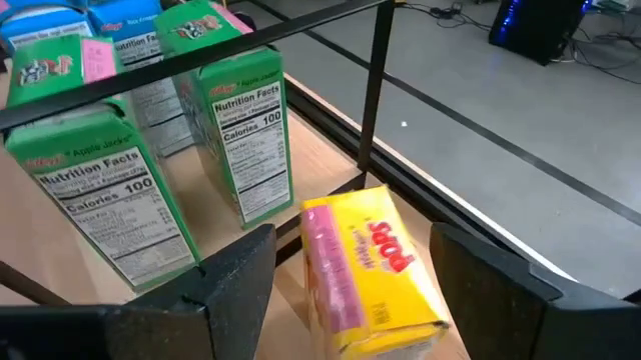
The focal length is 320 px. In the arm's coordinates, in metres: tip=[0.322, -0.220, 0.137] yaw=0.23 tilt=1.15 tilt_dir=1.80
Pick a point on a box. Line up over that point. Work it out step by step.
Box: pixel (81, 150)
Spot straight below the gripper: (353, 264)
Offset right in the image ≈ -0.103 m
Offset up in the image ≈ 0.028 m
Image right, in the arm's axes = (cos(yaw), sin(yaw)) = (cos(0.23), sin(0.23)) = (0.974, 0.228)
Image up, in the arm's axes = (-sin(yaw), cos(yaw)) = (-0.228, 0.974)
Move = offset right * image right + offset up * image up = -0.103 * (0.974, 0.228) + 0.028 * (-0.228, 0.974) = (-0.107, 0.004) m
New position = tip + move = (0.322, -0.220) + (-0.107, 0.004) = (0.215, -0.216) m
Length of the move = sqrt((-0.107)^2 + 0.004^2) = 0.107 m
Lined up before the move (within 0.02 m)? 0.107 >= 0.02, so no
